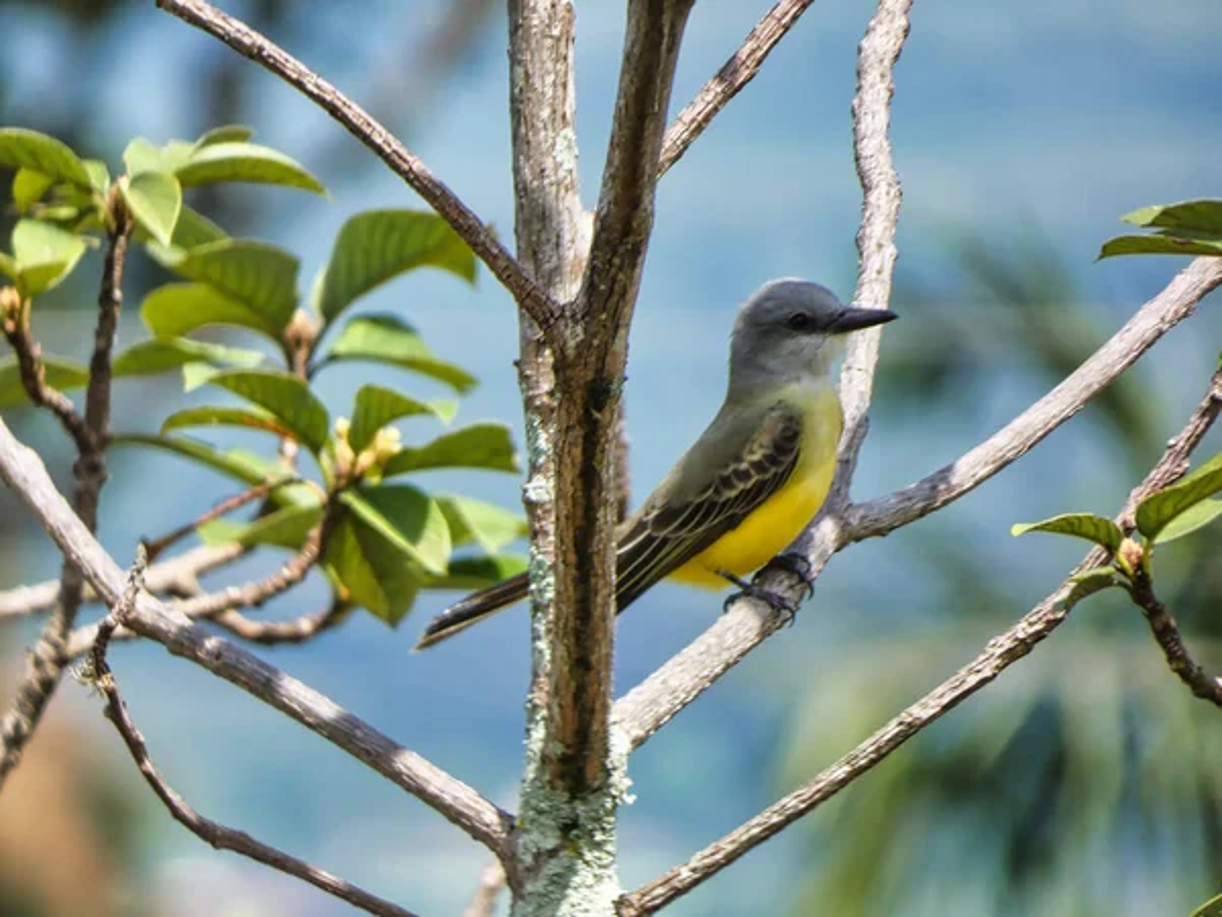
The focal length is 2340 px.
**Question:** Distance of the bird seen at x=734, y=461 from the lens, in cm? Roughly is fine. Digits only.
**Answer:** 80

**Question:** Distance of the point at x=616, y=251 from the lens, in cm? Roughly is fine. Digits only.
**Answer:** 44

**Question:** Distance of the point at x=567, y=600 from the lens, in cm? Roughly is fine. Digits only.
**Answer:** 47

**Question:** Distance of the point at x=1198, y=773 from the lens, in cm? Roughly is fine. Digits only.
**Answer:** 98

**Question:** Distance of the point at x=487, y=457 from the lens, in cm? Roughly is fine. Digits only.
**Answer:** 61

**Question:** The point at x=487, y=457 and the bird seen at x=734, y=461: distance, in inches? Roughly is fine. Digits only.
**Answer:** 8

